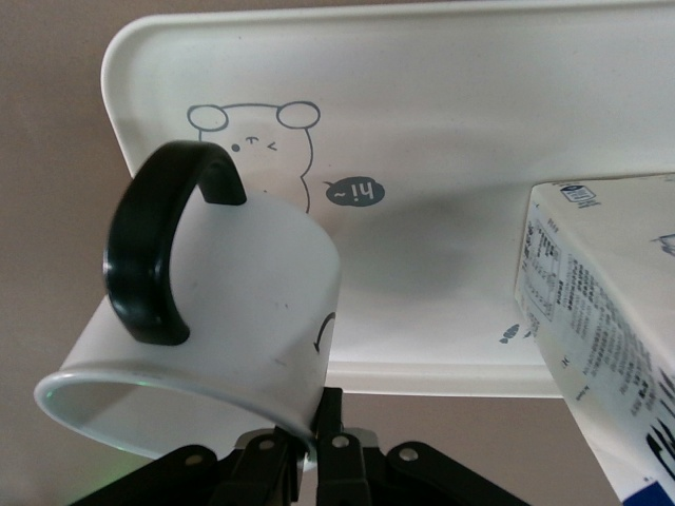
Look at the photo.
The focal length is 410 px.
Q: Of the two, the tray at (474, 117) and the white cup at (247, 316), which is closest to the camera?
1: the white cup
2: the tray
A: 1: the white cup
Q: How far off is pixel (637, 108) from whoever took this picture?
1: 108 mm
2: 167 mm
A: 2: 167 mm
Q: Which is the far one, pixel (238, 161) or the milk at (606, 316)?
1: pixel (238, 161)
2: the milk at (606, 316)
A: 1: pixel (238, 161)
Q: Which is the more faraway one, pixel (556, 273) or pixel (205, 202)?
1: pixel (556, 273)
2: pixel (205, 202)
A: 1: pixel (556, 273)
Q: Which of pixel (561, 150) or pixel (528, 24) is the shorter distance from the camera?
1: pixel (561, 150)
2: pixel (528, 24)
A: 2: pixel (528, 24)
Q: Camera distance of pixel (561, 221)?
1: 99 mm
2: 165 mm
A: 2: 165 mm
